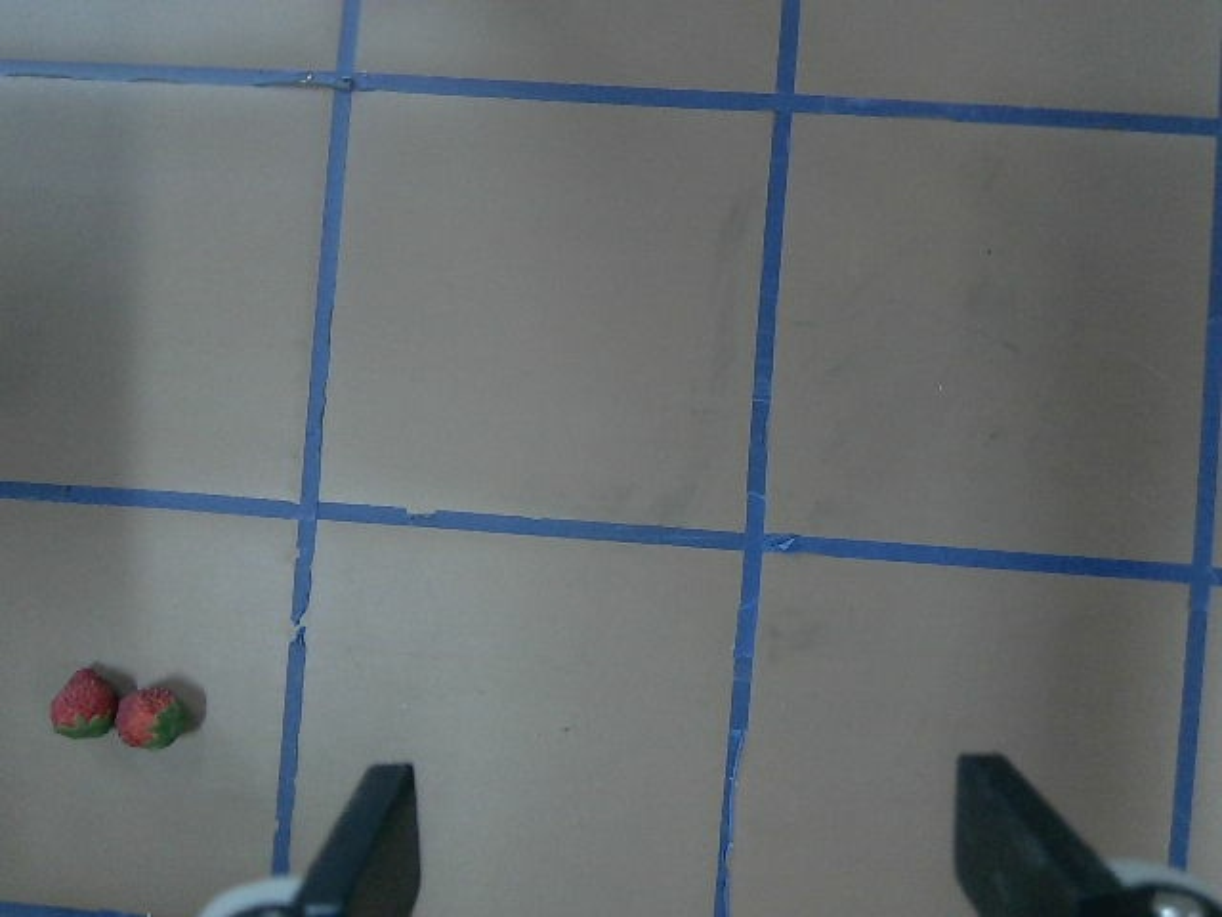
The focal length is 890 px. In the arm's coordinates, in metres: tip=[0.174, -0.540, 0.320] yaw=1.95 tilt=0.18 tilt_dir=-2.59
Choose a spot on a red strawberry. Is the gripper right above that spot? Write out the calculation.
Red strawberry: pixel (83, 707)
Spot straight below the gripper: (663, 610)
Offset right in the picture ≈ -0.308 m
Offset up in the picture ≈ -0.043 m
Picture right, in the arm's axes = (cos(yaw), sin(yaw)) = (cos(1.95), sin(1.95)) = (-0.370, 0.929)
Picture up, in the arm's axes = (-sin(yaw), cos(yaw)) = (-0.929, -0.370)
Move = offset right × picture right + offset up × picture up = -0.308 × (-0.370, 0.929) + (-0.043) × (-0.929, -0.370) = (0.154, -0.270) m
Goal = tip + move = (0.174, -0.540) + (0.154, -0.270) = (0.328, -0.810) m
Length of the move = √(0.154² + (-0.270)²) = 0.311 m
Lined up (within 0.02 m)? 0.311 ≥ 0.02, so no
